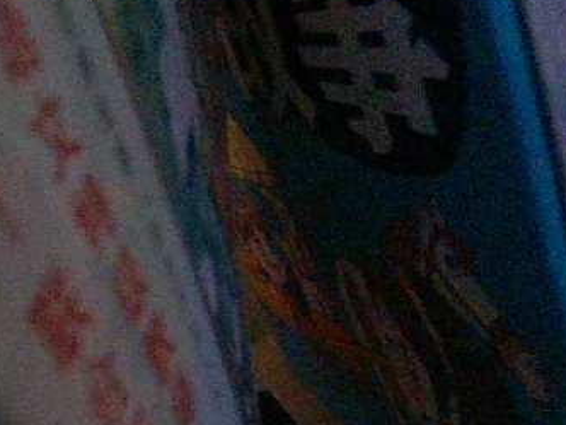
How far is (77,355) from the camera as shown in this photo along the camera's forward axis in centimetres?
4.9

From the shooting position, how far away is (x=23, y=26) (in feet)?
0.16

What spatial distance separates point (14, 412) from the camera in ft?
0.14

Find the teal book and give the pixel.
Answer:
[404, 265]

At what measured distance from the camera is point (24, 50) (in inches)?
1.88
